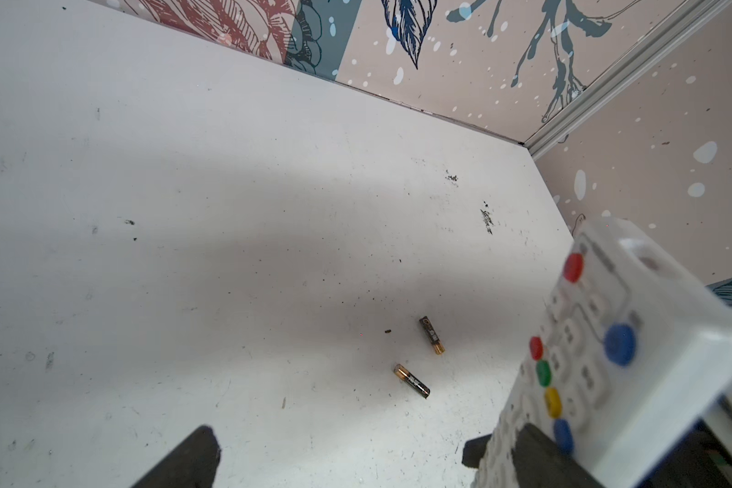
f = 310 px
Suppose someone rolled the gold-ended battery at <401, 370> directly at the remote control at <584, 380>. Would it head toward the left or right of the photo?
Answer: Right
Suppose a detector swapped the horizontal pixel positions of the gold-ended battery at <401, 370> and the remote control at <584, 380>, with x growing rightward. Would the x-value it gives the remote control at <584, 380> be too large or too small?
Answer: Too small
Would the remote control at <584, 380> need a longer hook than the gold-ended battery at <401, 370> to pull it in to the camera?
Answer: No
